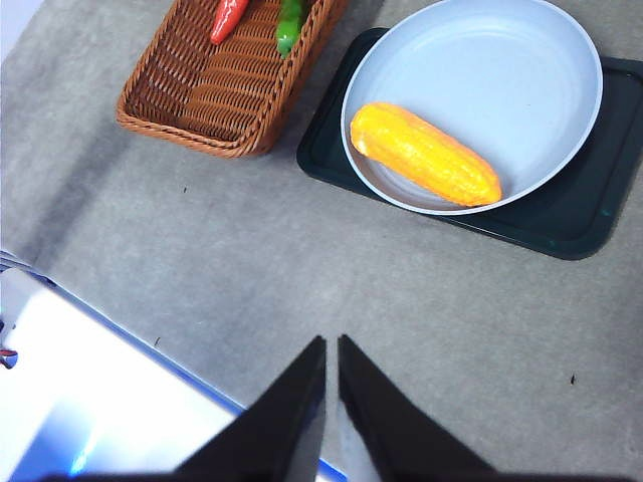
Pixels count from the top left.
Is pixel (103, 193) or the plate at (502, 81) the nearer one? The plate at (502, 81)
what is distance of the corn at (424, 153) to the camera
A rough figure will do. Around 33 cm
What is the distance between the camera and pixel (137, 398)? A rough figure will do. Around 41 cm
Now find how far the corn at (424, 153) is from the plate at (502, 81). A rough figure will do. Around 11 cm
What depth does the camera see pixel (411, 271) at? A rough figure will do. Around 36 cm
